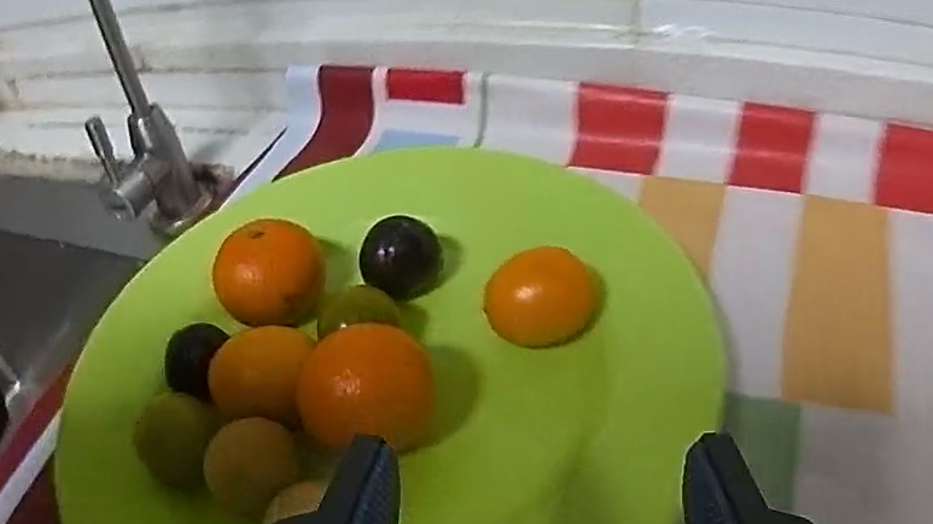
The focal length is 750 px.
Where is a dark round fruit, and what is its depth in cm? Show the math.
Pixel: (398, 257)
Endpoints: (364, 237), (439, 275)
Apparent size = √((439 − 364)² + (275 − 237)²) = 84 px
Actual size ≈ 2.9 cm
Depth = focal length × actual size ÷ apparent size = 750 × 2.9 ÷ 84 = 25.9 cm
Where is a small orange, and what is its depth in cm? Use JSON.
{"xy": [272, 257], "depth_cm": 24.6}
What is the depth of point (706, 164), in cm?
31.9
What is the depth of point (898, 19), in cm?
28.6
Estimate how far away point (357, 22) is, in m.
0.362
